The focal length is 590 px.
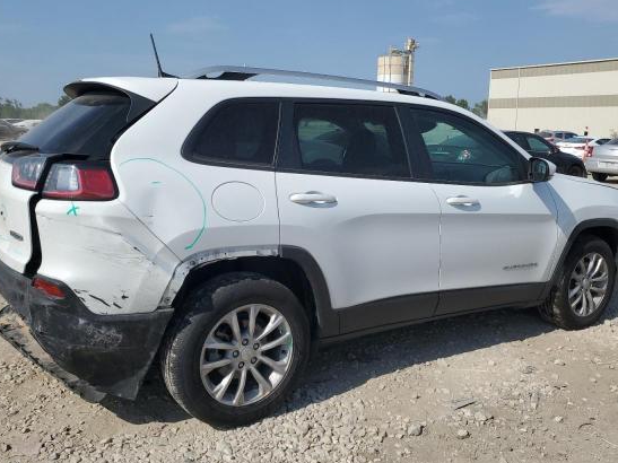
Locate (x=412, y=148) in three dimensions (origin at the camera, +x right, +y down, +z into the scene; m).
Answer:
(0.65, -0.52, 3.73)

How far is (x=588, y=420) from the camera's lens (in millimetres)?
3366

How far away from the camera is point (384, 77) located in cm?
4327

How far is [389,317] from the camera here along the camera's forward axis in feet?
12.0

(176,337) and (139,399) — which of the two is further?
(139,399)

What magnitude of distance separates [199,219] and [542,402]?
233cm

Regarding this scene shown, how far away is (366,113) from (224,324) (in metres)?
1.56

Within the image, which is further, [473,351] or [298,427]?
[473,351]

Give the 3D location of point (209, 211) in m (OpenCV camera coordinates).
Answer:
(-0.49, -0.10, 2.89)

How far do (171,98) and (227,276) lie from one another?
94 cm

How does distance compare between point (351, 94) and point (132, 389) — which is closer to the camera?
point (132, 389)

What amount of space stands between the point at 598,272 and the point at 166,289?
11.9 ft

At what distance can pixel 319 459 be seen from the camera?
293 cm

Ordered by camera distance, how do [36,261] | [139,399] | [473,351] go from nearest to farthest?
[36,261] < [139,399] < [473,351]

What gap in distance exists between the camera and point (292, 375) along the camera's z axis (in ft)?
10.7

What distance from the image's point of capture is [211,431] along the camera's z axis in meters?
3.11

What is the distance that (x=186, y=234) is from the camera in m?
2.83

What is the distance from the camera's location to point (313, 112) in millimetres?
3424

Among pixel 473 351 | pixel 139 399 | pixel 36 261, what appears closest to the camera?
pixel 36 261

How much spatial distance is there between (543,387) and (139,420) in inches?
97.0

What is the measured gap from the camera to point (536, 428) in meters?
3.27

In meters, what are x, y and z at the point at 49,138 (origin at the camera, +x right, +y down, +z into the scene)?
(-1.34, -0.48, 3.07)

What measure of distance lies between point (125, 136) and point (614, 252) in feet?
13.5
